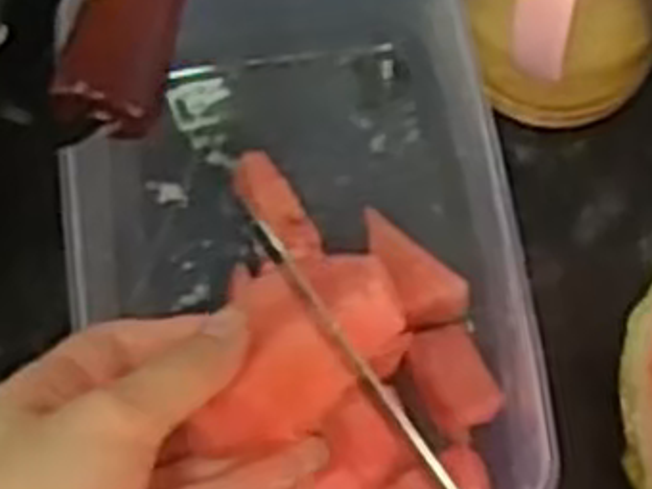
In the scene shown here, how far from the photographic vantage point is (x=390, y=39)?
0.553 m

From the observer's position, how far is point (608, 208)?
537 mm

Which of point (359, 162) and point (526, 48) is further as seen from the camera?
point (359, 162)

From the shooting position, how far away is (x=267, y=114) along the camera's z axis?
55.1cm

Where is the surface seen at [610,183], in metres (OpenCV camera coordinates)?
(0.114, -0.025, 0.541)

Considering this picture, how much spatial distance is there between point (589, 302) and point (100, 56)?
9.56 inches

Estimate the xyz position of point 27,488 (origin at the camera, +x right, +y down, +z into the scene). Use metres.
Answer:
(-0.067, 0.055, 0.317)

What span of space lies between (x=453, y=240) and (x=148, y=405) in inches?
8.16

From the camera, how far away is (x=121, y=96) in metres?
0.345

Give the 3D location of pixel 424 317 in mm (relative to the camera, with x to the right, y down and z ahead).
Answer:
(37, 27, 507)

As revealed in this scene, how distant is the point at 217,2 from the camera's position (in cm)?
54.5

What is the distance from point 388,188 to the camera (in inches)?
21.38

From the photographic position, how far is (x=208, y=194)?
1.779 feet

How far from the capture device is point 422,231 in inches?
21.02

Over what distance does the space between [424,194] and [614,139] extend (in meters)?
0.082

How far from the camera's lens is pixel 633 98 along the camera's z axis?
55.0 cm

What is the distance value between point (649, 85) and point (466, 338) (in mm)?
139

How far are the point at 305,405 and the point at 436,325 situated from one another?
12.2 centimetres

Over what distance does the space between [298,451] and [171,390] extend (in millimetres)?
51

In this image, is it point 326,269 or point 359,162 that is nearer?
point 326,269
